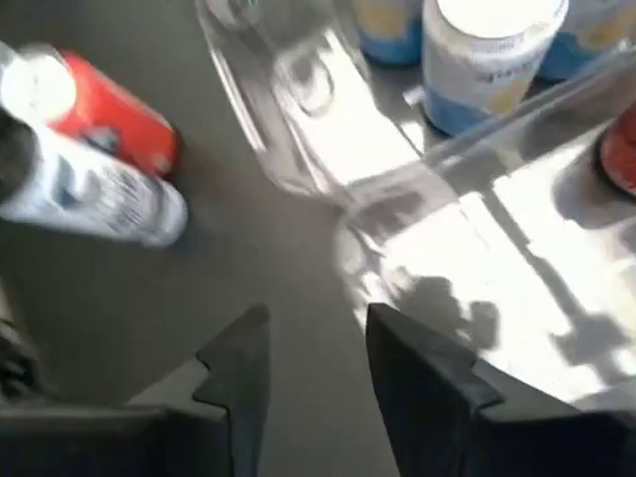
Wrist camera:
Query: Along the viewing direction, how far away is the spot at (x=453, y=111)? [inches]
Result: 10.7
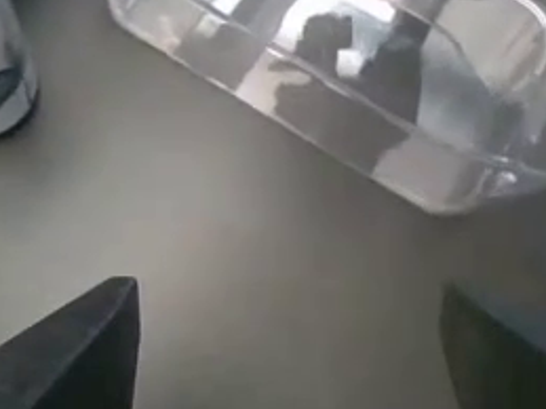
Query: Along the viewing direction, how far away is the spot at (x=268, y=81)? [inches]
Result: 12.2
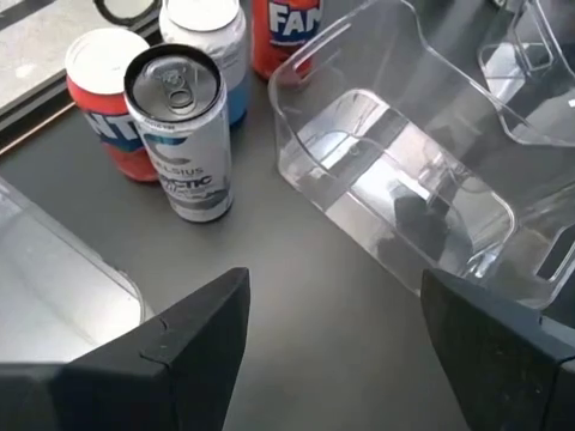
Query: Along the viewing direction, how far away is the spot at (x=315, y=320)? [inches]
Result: 13.3
